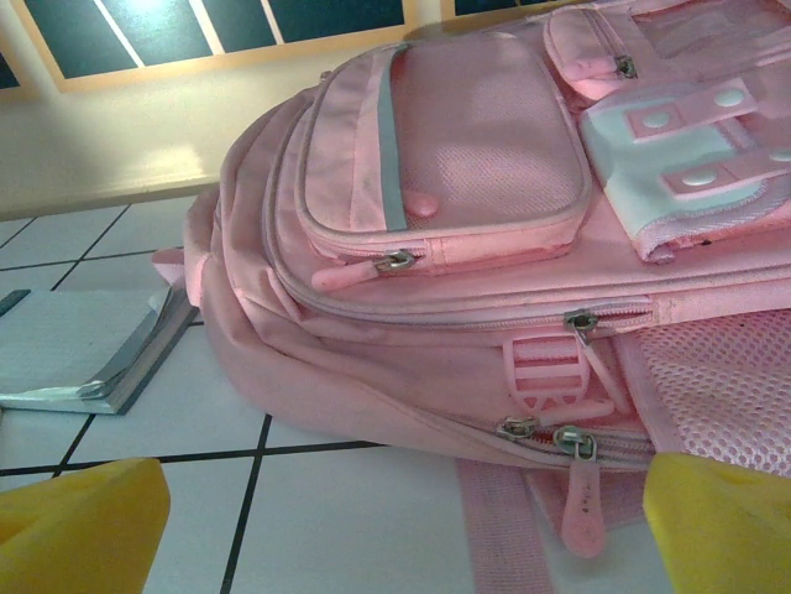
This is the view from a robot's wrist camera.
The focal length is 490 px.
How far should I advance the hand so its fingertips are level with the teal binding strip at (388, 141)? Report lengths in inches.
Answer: 7.8 in
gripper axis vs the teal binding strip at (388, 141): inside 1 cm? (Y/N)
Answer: N
